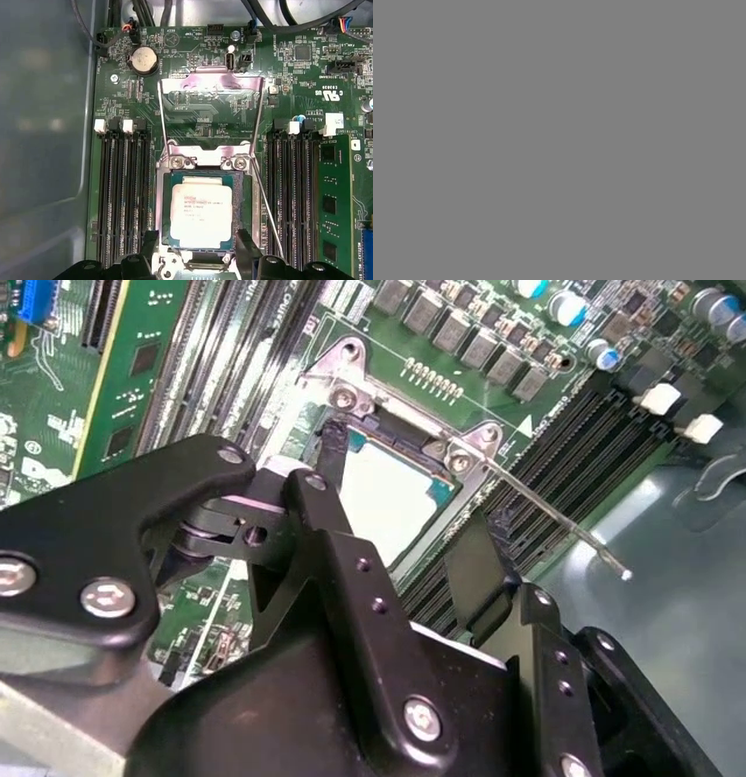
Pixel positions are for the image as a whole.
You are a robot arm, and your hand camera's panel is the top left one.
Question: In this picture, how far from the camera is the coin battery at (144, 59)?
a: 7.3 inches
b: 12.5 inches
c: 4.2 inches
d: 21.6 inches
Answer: a

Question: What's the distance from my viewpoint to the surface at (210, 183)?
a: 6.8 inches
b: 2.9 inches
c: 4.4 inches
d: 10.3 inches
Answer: a

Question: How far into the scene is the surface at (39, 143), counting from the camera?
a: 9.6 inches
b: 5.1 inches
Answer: b

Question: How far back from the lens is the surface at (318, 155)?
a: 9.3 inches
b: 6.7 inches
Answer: b

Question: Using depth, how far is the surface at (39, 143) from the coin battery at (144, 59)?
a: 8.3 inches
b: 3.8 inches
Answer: b

